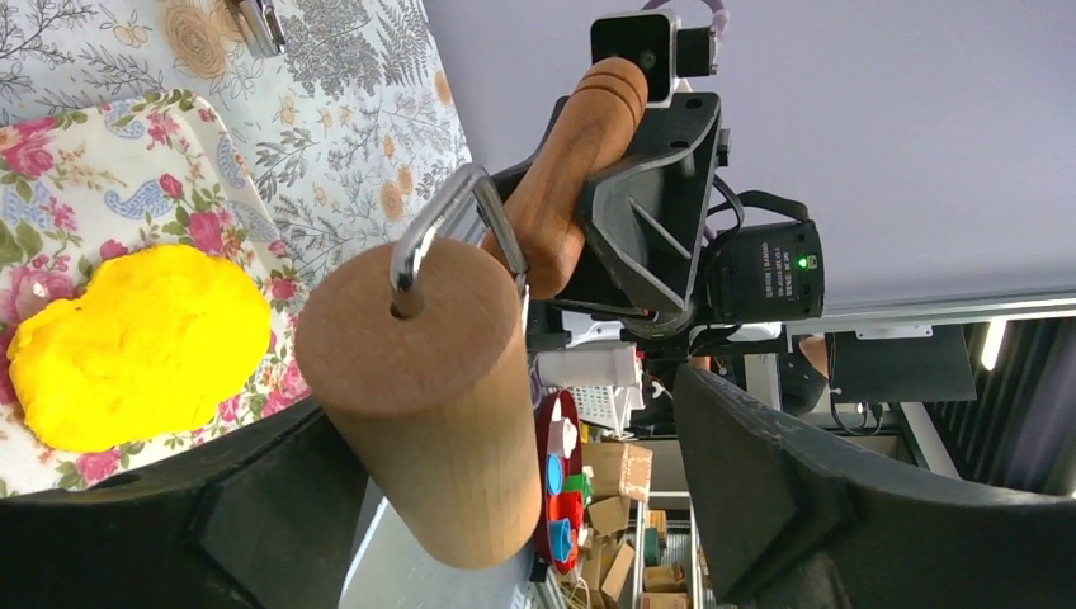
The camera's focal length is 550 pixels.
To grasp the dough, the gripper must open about 9.0 centimeters.
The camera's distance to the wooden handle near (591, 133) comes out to 19.1 centimeters.
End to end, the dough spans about 13.6 centimeters.
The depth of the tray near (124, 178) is 27.7 centimeters.
